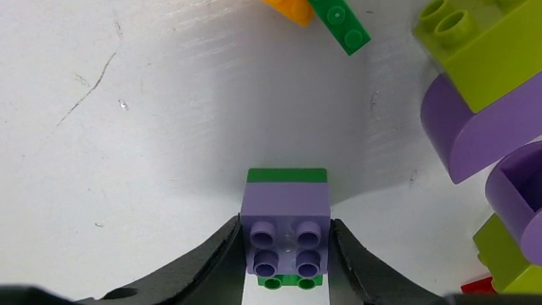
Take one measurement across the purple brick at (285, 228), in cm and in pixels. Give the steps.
Real span ≈ 3.6 cm
Edges: (285, 183), (285, 274)
Apparent span = 274 - 183 = 91 px
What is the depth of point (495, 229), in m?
0.16
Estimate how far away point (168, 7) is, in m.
0.11
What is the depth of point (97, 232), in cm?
17.1
